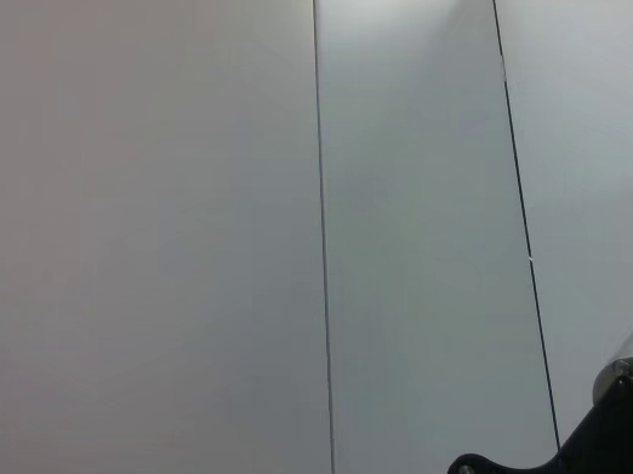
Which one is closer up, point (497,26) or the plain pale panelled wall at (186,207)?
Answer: The plain pale panelled wall at (186,207) is nearer.
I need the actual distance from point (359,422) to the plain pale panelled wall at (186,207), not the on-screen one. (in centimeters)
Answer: 23 centimeters or so.
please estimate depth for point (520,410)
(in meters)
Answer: Roughly 0.79 meters from the viewpoint.
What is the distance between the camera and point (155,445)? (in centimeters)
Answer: That's 47 centimeters.
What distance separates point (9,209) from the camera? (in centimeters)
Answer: About 45 centimeters.
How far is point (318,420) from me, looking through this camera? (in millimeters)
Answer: The depth is 574 millimeters.
